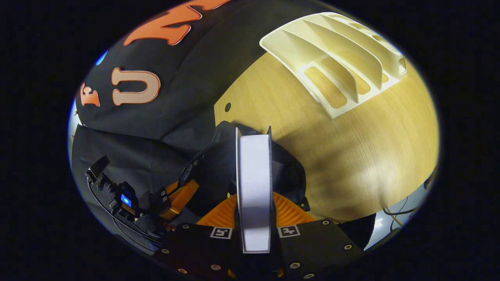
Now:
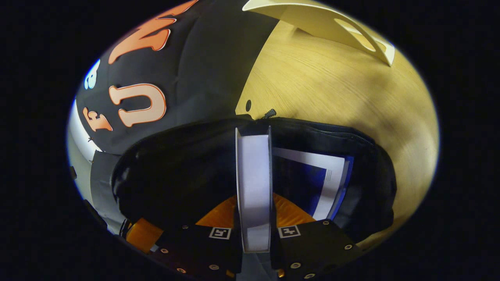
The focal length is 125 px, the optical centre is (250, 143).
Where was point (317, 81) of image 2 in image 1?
[282, 112]
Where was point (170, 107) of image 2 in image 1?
[161, 94]
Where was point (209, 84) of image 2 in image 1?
[201, 83]
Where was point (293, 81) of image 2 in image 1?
[267, 105]
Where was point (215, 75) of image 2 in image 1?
[208, 76]
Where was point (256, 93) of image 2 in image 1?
[237, 100]
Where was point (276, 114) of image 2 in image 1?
[247, 123]
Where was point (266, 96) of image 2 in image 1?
[244, 107]
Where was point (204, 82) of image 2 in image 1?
[198, 81]
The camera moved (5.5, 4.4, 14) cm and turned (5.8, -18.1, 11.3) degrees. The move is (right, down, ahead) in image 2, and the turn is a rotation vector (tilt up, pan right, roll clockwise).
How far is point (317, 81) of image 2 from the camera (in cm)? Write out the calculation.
Match in image 1: (282, 112)
Lens distortion: too large to triangulate
Depth by eye ~ 20.9 cm
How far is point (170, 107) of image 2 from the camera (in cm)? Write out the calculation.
Match in image 1: (161, 94)
Lens distortion: too large to triangulate
Depth by eye ~ 47.7 cm
